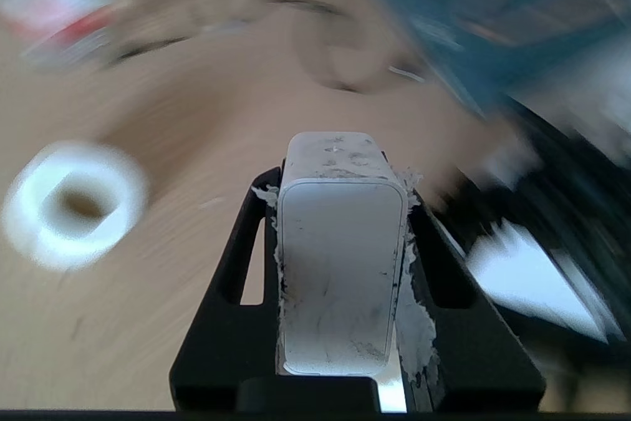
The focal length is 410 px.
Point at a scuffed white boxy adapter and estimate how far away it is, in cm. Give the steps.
Location: (340, 272)
Endpoints: (277, 252), (403, 255)
Apparent span = √((403 − 277)² + (255 − 252)²) = 126 px
Physical span ≈ 3.3 cm
Depth = focal length × physical span ÷ apparent span = 410 × 3.3 ÷ 126 = 10.7 cm
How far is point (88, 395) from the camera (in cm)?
36.2
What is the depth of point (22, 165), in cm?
37.4
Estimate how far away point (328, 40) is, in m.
0.584
